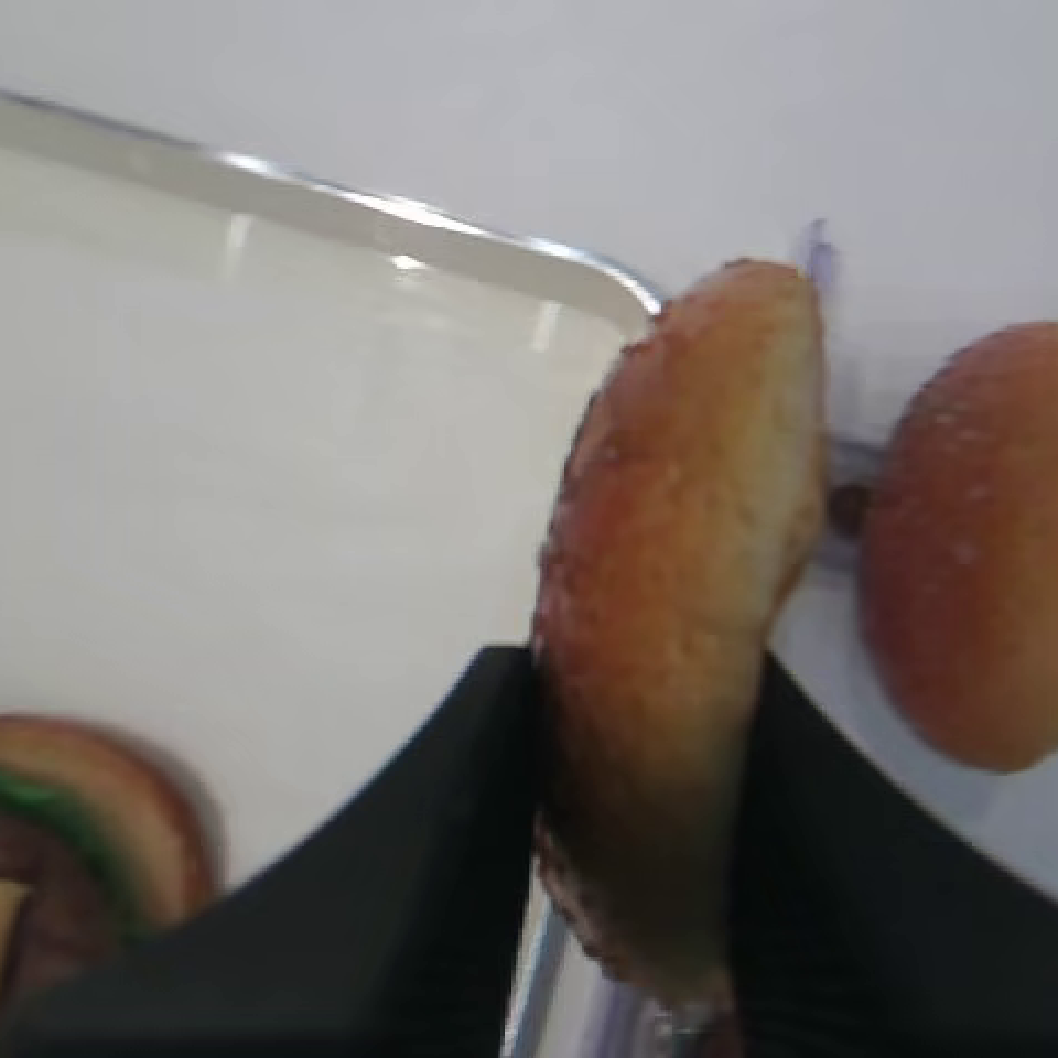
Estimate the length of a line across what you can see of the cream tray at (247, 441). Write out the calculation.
Actual span ≈ 14.4 cm
Edge pixels: (134, 732), (288, 178)
Span in pixels = √((288 − 134)² + (732 − 178)²) = 575 px
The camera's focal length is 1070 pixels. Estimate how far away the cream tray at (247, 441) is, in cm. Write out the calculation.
Depth = focal length × actual span / span in pixels = 1070 × 14.4 / 575 = 26.8 cm
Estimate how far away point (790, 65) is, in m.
0.270
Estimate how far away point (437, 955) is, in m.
0.065
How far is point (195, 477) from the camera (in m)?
0.272
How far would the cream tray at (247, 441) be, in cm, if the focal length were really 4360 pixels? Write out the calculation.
Depth = focal length × actual span / span in pixels = 4360 × 14.4 / 575 = 109.2 cm
